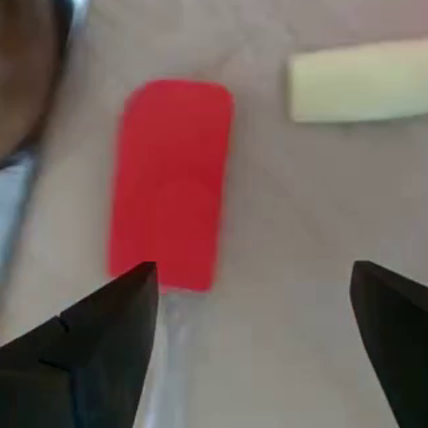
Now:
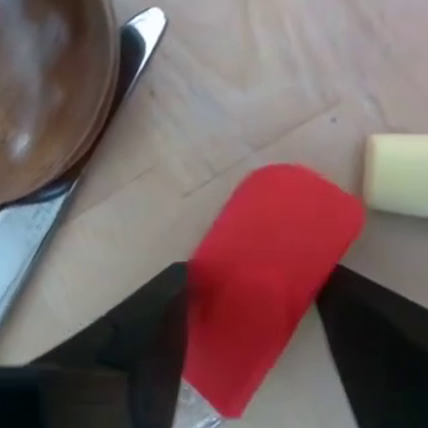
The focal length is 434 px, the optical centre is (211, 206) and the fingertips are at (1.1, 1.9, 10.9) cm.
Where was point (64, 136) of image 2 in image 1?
[21, 104]
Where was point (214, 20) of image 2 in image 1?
out of view
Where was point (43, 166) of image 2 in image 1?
[7, 133]
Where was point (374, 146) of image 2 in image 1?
[291, 67]
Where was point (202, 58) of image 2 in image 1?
[132, 11]
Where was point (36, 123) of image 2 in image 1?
out of view
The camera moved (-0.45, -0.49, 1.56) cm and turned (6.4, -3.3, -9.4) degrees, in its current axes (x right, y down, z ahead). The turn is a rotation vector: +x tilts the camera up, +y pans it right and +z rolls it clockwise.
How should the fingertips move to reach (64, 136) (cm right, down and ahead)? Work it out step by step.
Match in image 1: (21, 104)
Lens distortion: small
Without the rotation = (21, 104) rotated by (-6.4, 3.3, 9.4) degrees = (68, 129)
Shift in y = 129 - 136 = -7 px, too small to triangulate
Depth: about 9.5 cm
Right of the camera = (x - centre x) * depth / focal length = (64 - 211) * 9.5 / 434 = -3.2 cm
Down from the camera = (y - centre y) * depth / focal length = (136 - 206) * 9.5 / 434 = -1.5 cm
From the fingertips = (right, down, depth) - fingertips = (-3.2, -1.5, 9.5) - (1.1, 1.9, 10.9) = (-4.3, -3.4, -1.4) cm
Between the fingers? no
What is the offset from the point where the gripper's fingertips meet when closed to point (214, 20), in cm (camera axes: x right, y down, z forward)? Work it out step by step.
Match in image 1: out of view, so can't triangulate
Depth: about 10.0 cm
Right of the camera = (x - centre x) * depth / focal length = (214 - 211) * 10.0 / 434 = 0.1 cm
Down from the camera = (y - centre y) * depth / focal length = (20 - 206) * 10.0 / 434 = -4.3 cm
From the fingertips = (right, down, depth) - fingertips = (0.1, -4.3, 10.0) - (1.1, 1.9, 10.9) = (-1.0, -6.2, -0.9) cm
Between the fingers? no
